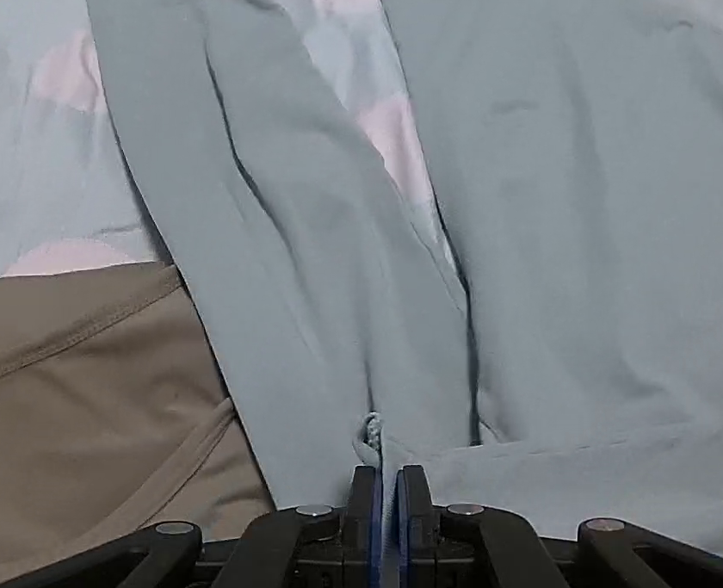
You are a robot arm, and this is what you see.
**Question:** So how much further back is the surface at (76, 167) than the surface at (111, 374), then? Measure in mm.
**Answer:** Roughly 71 mm

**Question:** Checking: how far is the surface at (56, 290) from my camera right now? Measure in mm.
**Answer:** Roughly 221 mm

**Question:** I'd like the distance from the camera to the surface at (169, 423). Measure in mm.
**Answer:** Roughly 205 mm

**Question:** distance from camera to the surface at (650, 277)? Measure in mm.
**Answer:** Roughly 318 mm

